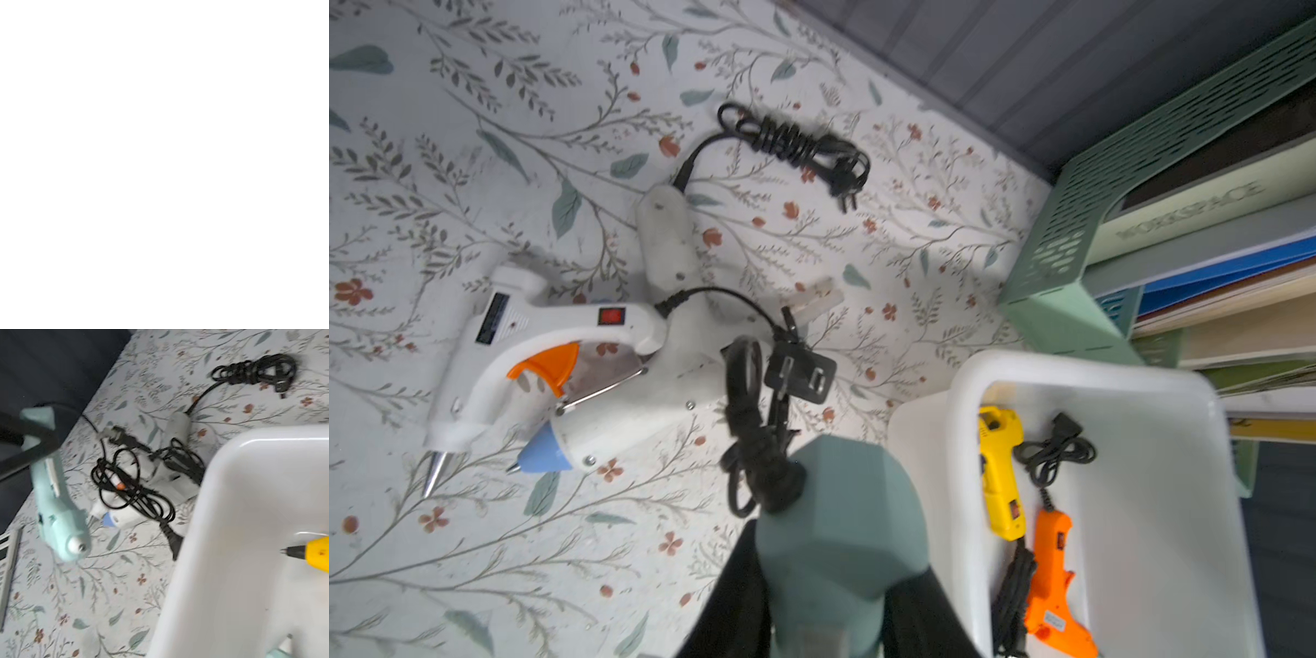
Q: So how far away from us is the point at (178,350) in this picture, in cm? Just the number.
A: 66.7
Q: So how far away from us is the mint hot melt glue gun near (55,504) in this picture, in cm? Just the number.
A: 28.8
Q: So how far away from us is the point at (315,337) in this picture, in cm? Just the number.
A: 47.8
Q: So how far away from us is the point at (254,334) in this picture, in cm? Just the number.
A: 55.9
